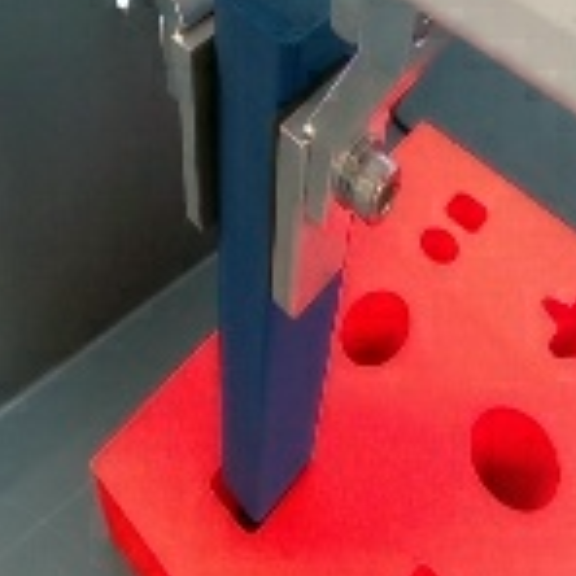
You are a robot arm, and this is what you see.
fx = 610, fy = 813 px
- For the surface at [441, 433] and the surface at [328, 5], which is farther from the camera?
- the surface at [441, 433]
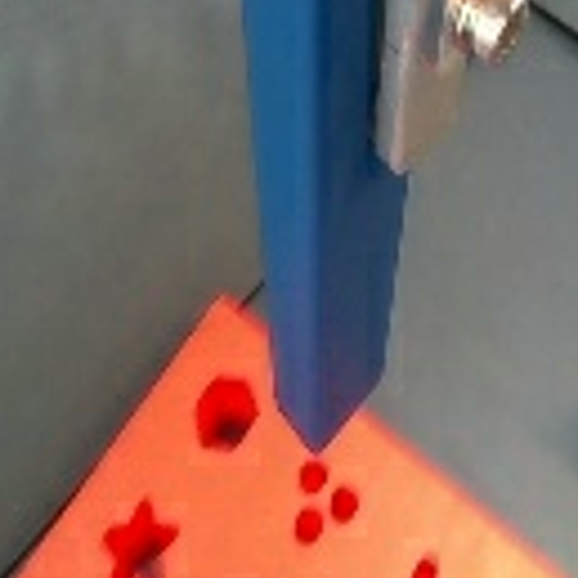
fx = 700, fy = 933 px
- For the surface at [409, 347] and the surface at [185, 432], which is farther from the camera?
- the surface at [409, 347]
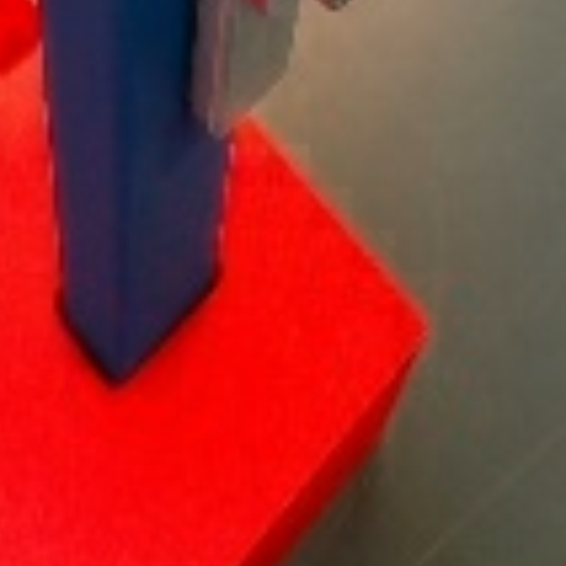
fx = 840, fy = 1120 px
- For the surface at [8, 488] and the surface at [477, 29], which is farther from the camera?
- the surface at [477, 29]
